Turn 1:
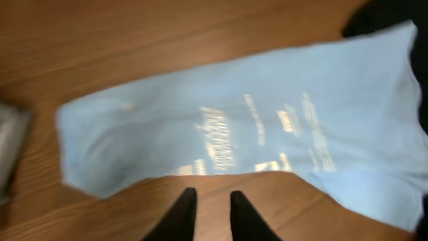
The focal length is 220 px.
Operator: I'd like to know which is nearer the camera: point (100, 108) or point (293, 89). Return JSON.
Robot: {"estimate": "point (100, 108)"}
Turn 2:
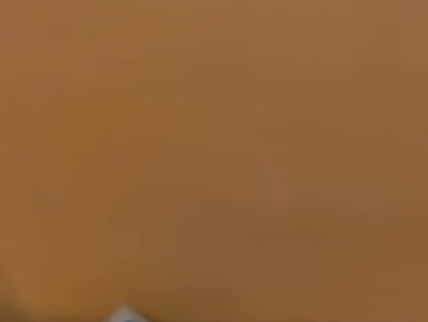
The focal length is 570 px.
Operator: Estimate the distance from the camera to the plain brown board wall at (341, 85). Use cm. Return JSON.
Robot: {"estimate_cm": 59.2}
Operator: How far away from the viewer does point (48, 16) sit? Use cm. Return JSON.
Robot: {"estimate_cm": 61.4}
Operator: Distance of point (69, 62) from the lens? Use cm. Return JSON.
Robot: {"estimate_cm": 64.1}
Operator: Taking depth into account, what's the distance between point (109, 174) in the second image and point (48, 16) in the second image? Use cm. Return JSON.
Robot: {"estimate_cm": 20.3}
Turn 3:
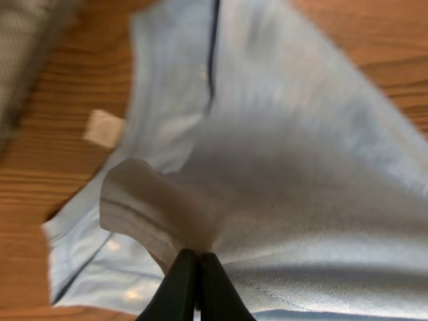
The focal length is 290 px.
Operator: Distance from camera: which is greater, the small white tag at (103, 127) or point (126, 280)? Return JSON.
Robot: {"estimate": "point (126, 280)"}
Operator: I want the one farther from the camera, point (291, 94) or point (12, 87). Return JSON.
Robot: {"estimate": "point (291, 94)"}
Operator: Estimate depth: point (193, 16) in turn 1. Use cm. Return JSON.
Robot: {"estimate_cm": 38.7}
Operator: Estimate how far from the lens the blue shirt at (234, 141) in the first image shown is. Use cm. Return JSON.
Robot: {"estimate_cm": 40.3}
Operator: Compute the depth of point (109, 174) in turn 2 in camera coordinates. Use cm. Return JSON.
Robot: {"estimate_cm": 72.9}
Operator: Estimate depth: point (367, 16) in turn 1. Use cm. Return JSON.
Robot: {"estimate_cm": 45.4}
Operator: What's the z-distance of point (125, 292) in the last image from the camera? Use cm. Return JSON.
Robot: {"estimate_cm": 29.1}
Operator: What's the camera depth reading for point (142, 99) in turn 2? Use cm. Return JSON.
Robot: {"estimate_cm": 65.2}
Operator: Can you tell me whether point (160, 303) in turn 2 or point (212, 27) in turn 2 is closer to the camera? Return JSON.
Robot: {"estimate": "point (212, 27) in turn 2"}
